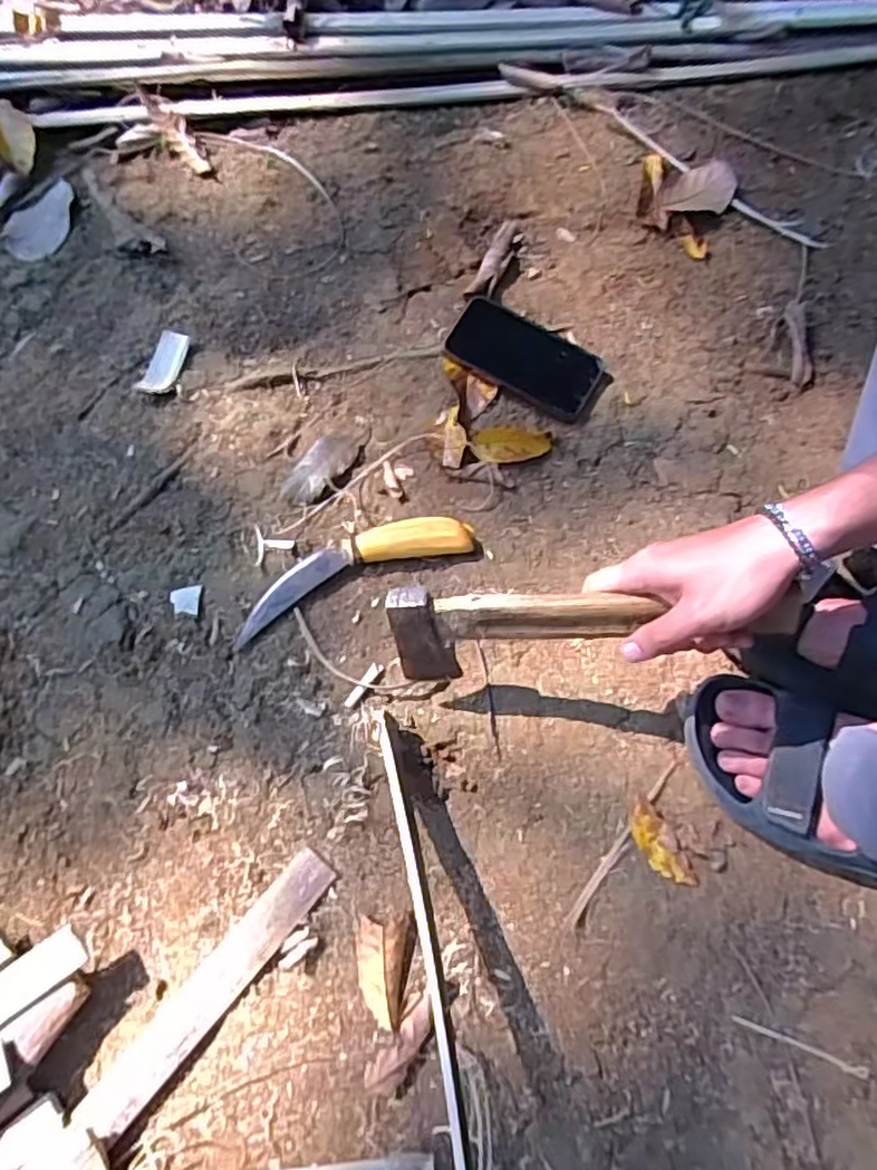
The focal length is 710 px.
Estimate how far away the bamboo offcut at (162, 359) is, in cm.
69.4
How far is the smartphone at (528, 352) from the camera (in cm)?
68.5
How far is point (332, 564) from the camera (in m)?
0.606
